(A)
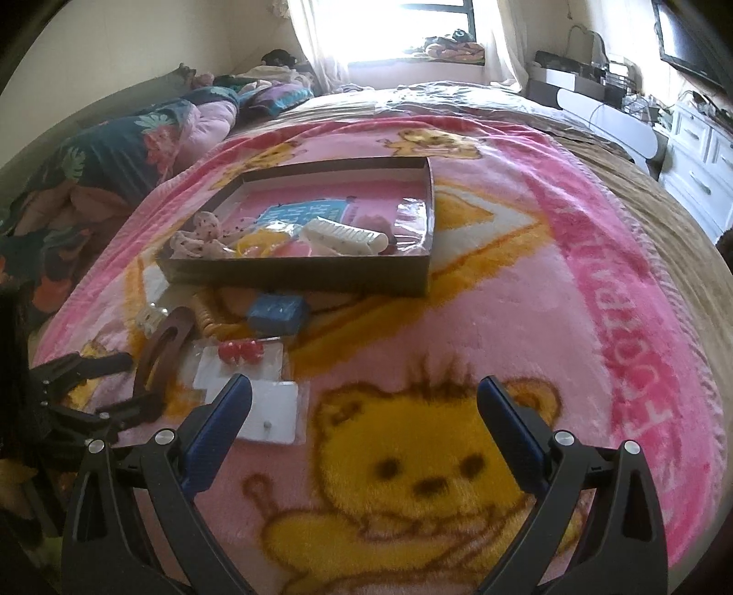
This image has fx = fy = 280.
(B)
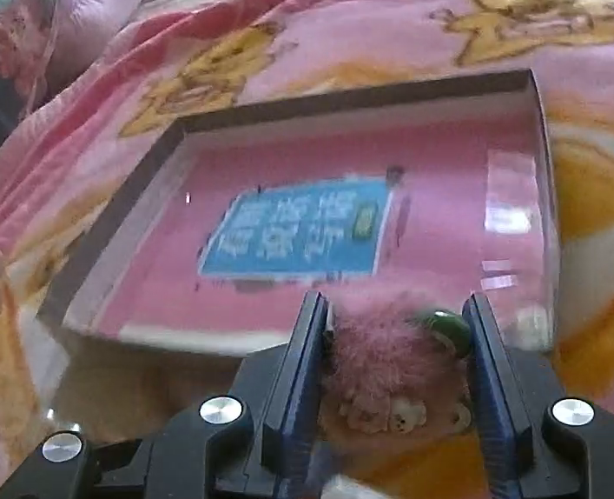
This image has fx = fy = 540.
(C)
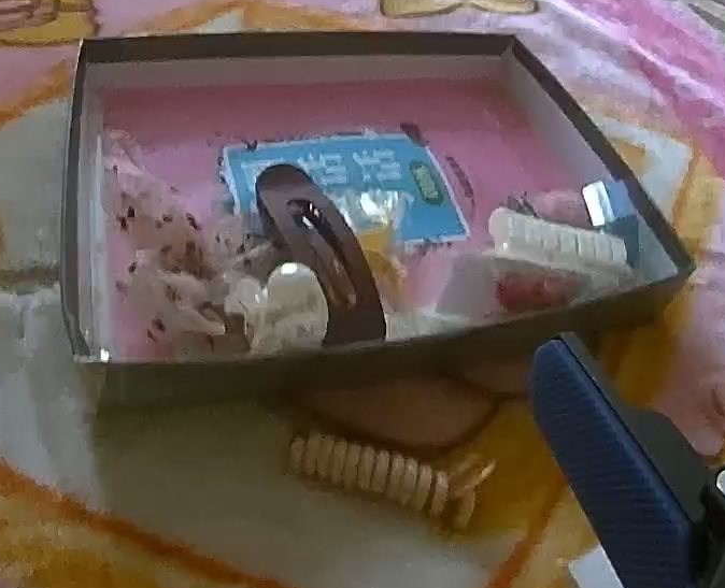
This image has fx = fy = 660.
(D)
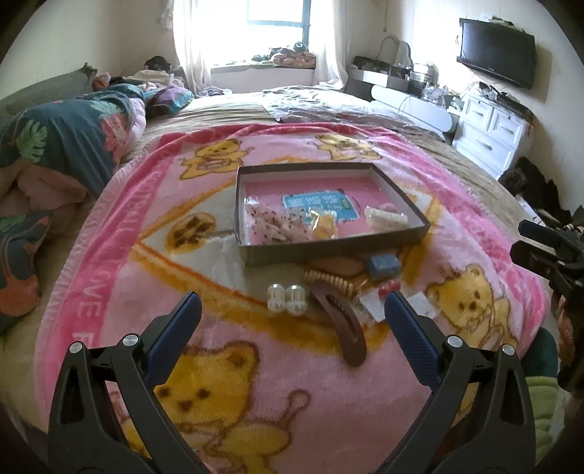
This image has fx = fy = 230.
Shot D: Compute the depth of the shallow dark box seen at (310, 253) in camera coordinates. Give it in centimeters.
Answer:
~29.9 cm
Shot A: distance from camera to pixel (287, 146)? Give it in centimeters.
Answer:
~58.8 cm
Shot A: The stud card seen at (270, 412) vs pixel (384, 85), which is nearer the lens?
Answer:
The stud card seen at (270, 412)
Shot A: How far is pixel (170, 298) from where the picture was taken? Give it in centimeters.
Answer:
~26.9 cm
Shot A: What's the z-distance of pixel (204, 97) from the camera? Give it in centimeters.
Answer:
~80.2 cm
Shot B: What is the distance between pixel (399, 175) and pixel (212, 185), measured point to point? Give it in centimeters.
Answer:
~15.7 cm
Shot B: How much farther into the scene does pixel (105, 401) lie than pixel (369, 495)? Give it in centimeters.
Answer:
~11.2 cm
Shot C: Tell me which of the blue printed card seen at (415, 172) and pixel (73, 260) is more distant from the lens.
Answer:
The blue printed card seen at (415, 172)
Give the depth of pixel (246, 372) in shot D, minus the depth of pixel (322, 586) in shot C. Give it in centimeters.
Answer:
-4.3 cm
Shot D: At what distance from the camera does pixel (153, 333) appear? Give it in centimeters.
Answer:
~7.2 cm
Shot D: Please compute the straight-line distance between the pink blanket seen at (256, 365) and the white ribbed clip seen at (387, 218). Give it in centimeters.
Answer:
~27.2 cm
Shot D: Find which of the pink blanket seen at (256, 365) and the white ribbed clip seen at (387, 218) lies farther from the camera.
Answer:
The white ribbed clip
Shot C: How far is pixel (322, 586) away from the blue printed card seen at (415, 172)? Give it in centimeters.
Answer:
~23.6 cm
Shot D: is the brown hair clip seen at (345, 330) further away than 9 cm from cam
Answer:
Yes
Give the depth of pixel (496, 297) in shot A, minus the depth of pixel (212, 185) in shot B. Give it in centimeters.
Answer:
-21.4 cm
